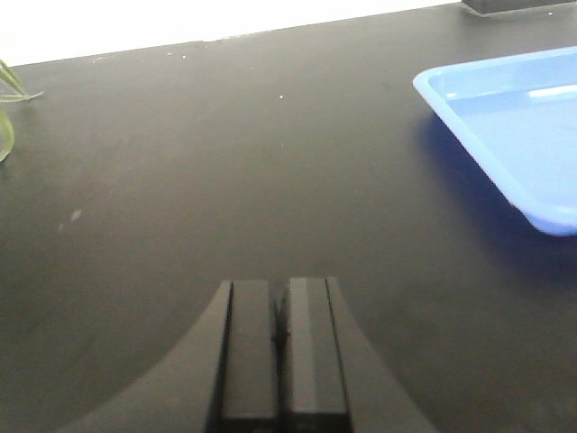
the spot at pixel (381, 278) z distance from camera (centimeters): 28.6
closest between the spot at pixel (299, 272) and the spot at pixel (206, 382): spot at pixel (206, 382)
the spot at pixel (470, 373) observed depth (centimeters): 22.8
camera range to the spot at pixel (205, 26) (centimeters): 77.1
